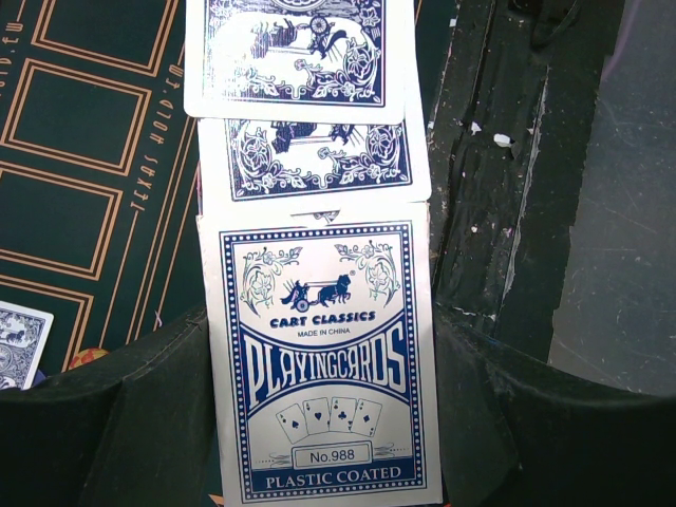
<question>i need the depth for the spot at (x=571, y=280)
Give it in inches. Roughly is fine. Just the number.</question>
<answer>15</answer>
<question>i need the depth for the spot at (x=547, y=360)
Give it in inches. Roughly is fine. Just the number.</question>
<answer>15</answer>
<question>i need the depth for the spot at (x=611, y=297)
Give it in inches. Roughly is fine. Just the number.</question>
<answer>15</answer>
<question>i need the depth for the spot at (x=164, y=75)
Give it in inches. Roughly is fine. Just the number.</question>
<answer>14</answer>
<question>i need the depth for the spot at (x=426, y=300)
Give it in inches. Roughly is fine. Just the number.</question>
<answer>5</answer>
